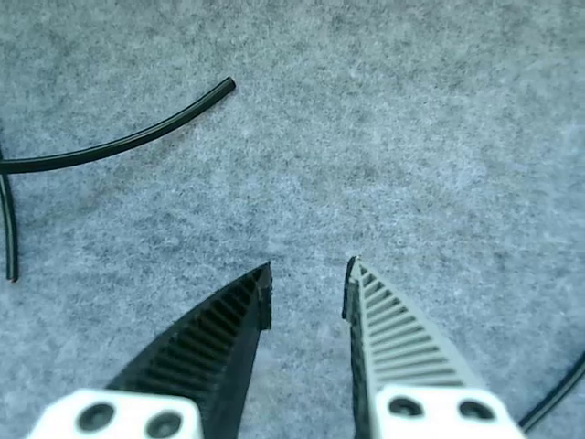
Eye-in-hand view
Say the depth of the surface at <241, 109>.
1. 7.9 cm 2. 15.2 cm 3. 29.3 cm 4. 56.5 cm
2. 15.2 cm
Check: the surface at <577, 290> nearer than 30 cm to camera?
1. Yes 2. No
1. Yes
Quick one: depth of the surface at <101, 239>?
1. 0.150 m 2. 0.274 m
1. 0.150 m
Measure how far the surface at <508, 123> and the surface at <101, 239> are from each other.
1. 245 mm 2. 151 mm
2. 151 mm
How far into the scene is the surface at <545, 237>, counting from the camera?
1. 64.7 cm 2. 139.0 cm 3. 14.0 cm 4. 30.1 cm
3. 14.0 cm
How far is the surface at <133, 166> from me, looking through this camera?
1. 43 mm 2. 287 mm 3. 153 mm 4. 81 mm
3. 153 mm
